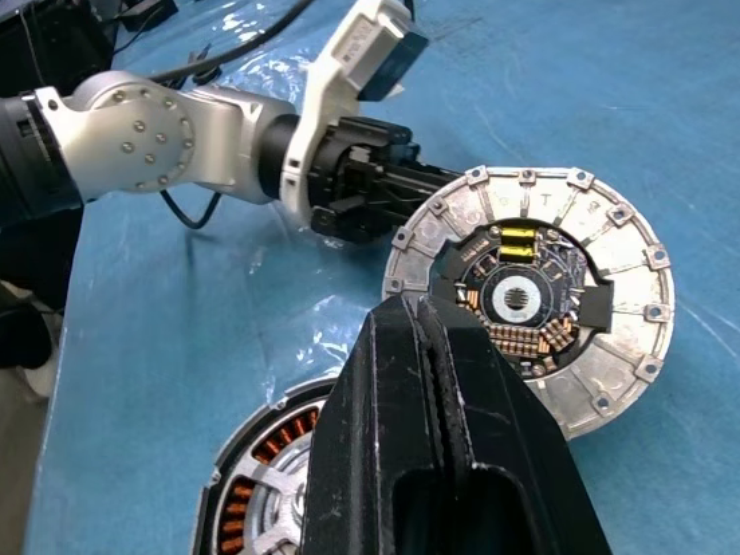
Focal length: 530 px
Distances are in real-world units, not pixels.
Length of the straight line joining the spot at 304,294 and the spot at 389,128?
Around 10.3 cm.
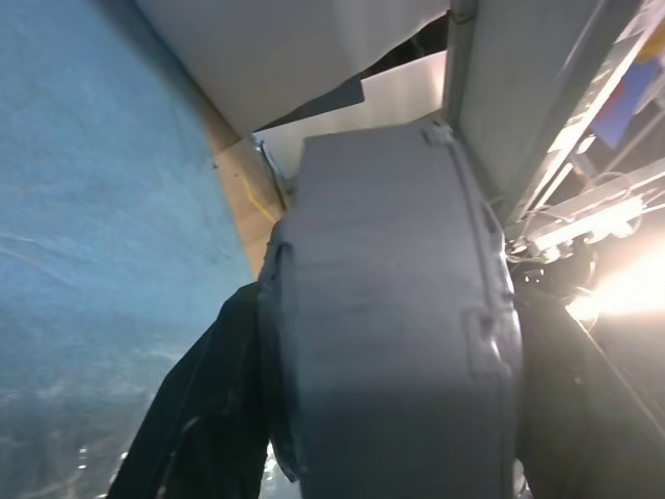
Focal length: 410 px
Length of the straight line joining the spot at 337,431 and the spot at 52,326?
Around 15.0 cm.
